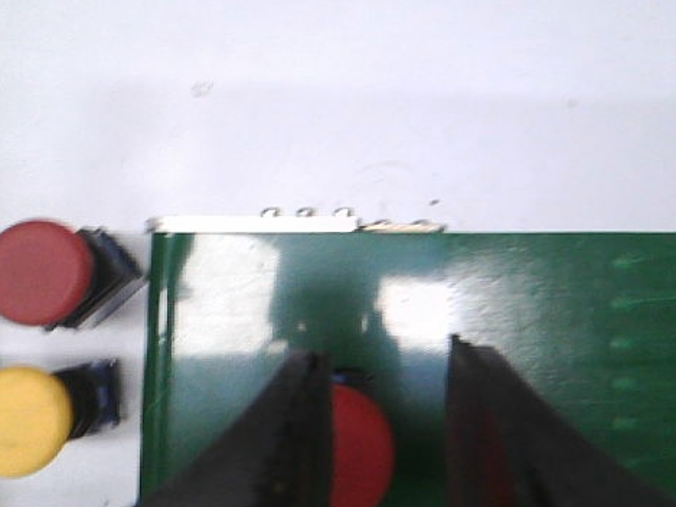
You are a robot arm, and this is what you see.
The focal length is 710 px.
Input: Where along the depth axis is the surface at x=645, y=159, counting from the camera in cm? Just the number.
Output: 33.3
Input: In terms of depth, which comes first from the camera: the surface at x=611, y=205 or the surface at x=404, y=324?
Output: surface at x=404, y=324
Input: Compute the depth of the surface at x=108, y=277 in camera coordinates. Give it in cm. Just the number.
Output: 29.6
